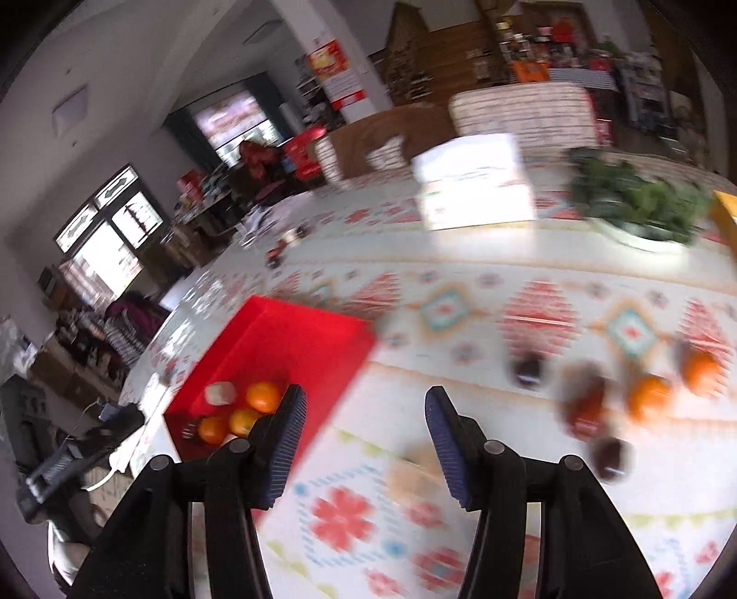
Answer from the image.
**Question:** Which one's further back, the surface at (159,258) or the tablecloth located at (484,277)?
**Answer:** The surface at (159,258) is further away.

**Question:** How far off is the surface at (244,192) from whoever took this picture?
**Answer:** Close to 307.7cm.

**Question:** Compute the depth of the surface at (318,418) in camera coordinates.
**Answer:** I'd estimate 22.6cm.

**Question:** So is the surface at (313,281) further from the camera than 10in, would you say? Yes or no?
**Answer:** yes

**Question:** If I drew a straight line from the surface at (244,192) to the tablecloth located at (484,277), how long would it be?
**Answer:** roughly 359.1cm

